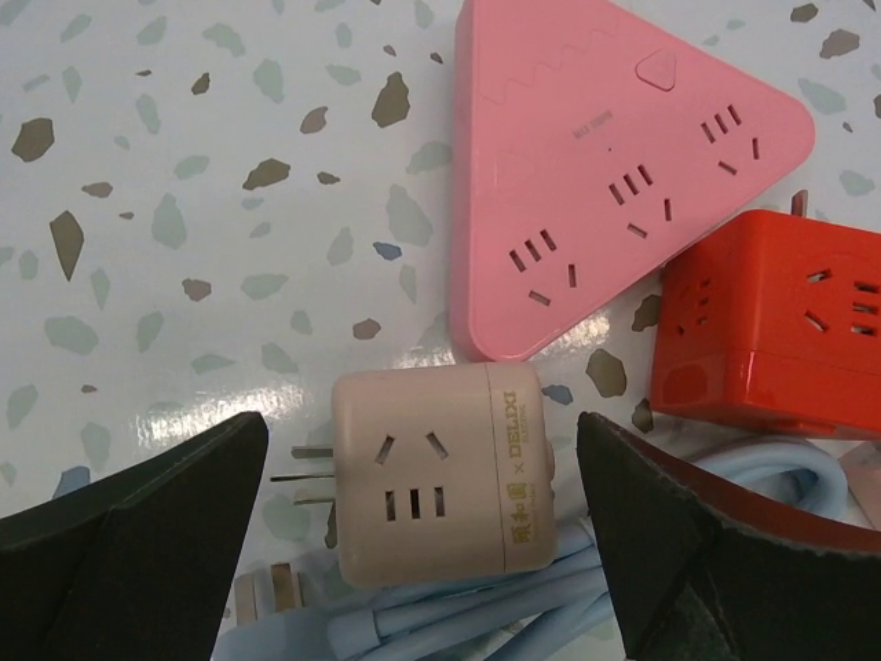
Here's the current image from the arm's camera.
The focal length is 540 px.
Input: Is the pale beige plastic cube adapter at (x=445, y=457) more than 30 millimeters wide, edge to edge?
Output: Yes.
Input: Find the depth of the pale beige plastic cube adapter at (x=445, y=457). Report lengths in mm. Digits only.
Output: 141
